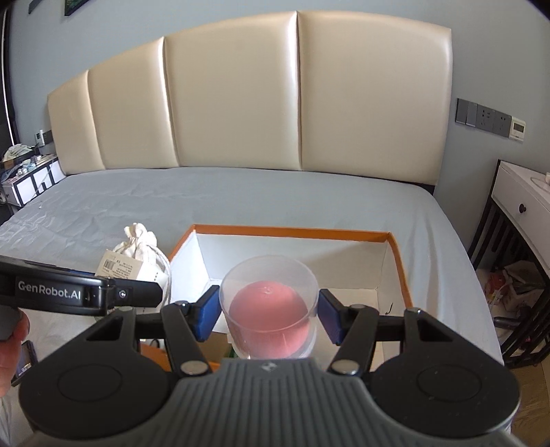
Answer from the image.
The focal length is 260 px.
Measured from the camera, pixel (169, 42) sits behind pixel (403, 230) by 0.128 m.
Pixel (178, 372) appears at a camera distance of 0.054 m.
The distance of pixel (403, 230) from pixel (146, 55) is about 0.996 m.
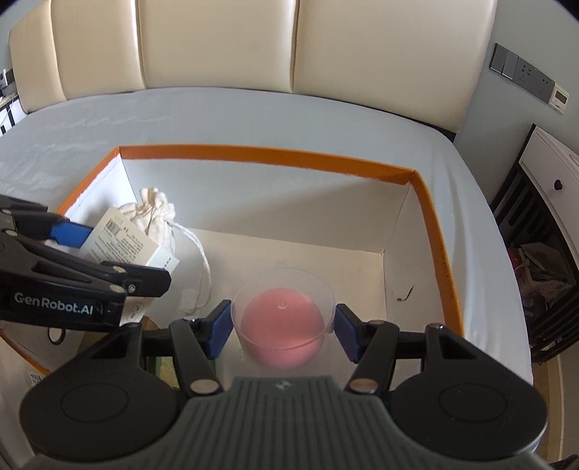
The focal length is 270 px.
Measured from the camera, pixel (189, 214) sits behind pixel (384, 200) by 0.054 m.
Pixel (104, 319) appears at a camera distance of 0.088 m.
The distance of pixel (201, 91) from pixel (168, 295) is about 0.610 m.
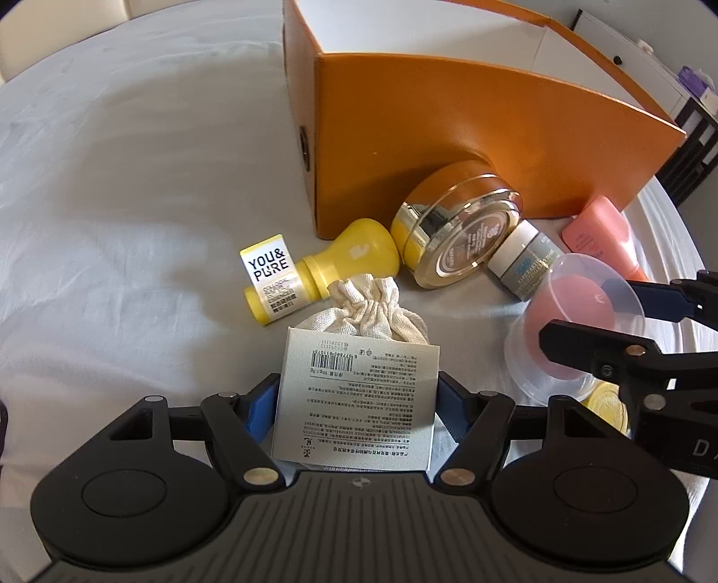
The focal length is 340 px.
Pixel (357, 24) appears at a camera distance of 0.237 m.
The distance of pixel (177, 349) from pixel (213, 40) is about 0.444 m.
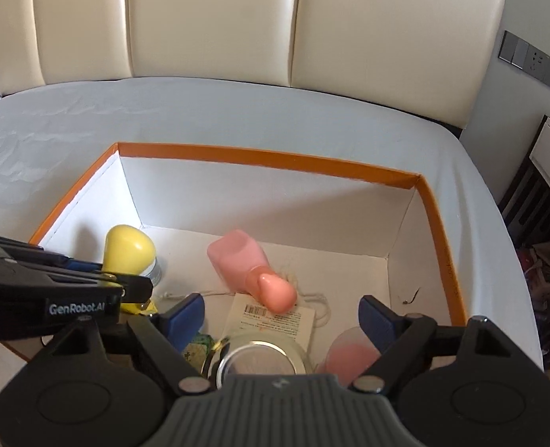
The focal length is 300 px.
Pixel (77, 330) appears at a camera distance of 0.073 m.
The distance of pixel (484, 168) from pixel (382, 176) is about 0.761 m.
